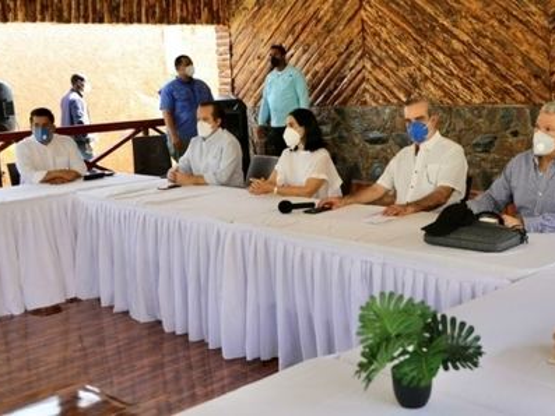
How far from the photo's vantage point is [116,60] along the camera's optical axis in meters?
12.5

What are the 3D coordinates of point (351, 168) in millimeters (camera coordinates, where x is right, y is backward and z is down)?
(704, -7405, -378)

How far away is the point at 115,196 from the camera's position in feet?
14.6

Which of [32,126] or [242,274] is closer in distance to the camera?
[242,274]

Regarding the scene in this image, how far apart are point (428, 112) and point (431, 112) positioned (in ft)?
0.13

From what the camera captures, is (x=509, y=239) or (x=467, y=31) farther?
(x=467, y=31)

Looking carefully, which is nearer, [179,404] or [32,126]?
[179,404]

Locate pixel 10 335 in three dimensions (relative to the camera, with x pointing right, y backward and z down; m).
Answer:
(-1.41, -4.23, 0.68)

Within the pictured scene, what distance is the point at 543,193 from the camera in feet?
10.9

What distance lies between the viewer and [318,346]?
325 centimetres

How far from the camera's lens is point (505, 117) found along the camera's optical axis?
5919mm

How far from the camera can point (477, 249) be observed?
2.72m

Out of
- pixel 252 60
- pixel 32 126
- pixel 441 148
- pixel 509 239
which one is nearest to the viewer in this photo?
pixel 509 239

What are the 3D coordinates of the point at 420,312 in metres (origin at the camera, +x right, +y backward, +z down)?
(0.28, -1.53, 0.21)

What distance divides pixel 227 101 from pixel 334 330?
16.8 ft

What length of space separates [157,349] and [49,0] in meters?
4.09

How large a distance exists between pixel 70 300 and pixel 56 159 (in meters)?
1.04

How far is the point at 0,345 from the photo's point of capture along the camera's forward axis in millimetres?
4074

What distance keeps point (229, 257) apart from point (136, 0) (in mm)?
4510

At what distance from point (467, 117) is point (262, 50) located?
260 centimetres

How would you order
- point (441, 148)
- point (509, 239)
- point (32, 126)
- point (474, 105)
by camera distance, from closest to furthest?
point (509, 239), point (441, 148), point (32, 126), point (474, 105)

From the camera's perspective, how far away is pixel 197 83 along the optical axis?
7.47 meters

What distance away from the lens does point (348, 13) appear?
23.0 feet
